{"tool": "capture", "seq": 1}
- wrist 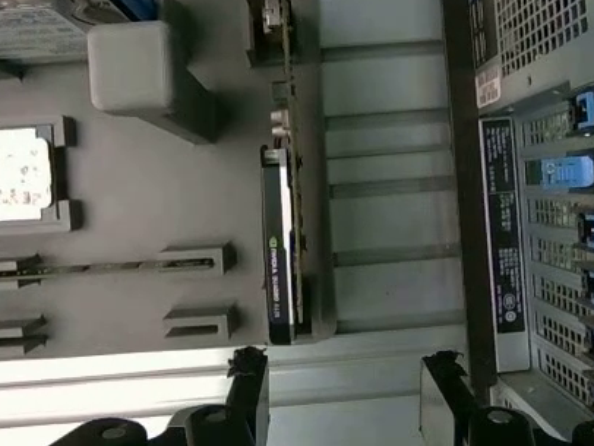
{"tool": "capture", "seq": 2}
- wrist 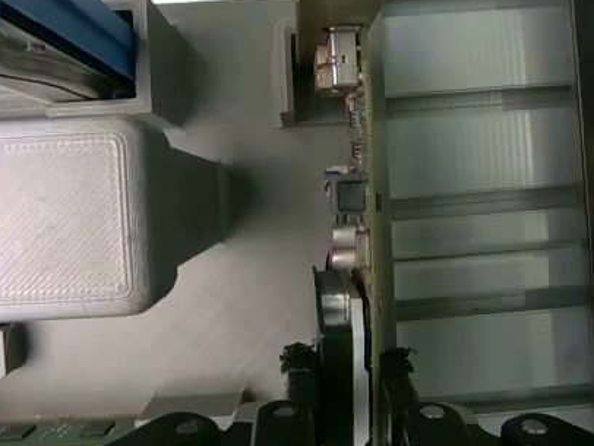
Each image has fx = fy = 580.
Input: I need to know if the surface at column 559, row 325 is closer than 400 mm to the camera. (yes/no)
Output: Yes.
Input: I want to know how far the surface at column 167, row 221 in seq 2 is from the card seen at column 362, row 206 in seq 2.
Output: About 70 mm.
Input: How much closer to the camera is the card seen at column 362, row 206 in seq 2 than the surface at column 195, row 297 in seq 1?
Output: 183 mm.
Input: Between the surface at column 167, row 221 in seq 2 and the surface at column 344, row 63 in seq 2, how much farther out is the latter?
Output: About 49 mm.
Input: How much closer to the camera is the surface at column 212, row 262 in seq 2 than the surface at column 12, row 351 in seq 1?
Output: 95 mm.
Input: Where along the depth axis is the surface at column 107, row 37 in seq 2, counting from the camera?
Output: About 159 mm.
